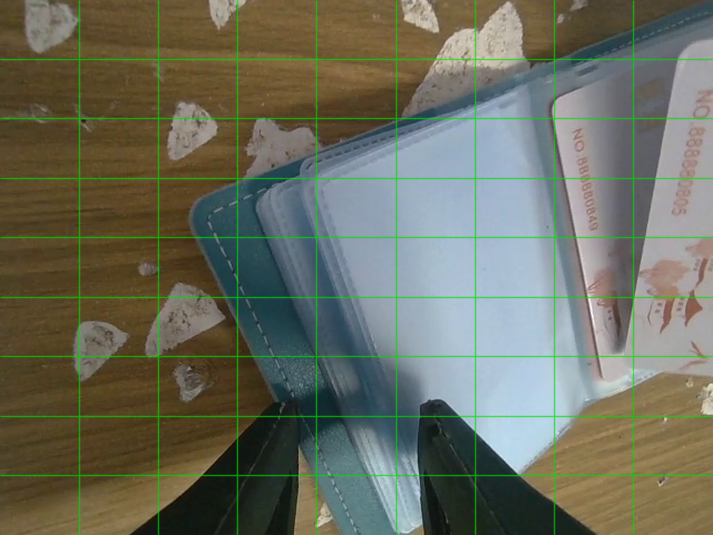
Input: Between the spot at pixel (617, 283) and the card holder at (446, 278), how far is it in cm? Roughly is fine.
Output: 6 centimeters.
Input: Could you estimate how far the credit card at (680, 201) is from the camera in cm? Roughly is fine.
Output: 10 centimeters.
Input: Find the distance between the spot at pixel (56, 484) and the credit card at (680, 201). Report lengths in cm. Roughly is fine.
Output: 15 centimeters.
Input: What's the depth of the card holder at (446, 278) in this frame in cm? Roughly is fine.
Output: 9 centimeters.
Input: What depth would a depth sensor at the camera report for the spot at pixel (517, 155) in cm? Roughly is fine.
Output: 10 centimeters.
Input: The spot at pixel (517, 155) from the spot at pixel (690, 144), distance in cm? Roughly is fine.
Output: 3 centimeters.
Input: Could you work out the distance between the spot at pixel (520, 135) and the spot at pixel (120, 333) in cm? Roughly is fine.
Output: 9 centimeters.
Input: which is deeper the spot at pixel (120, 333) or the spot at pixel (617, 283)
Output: The spot at pixel (617, 283).
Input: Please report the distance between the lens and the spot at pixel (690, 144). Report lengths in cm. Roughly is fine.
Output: 9 centimeters.
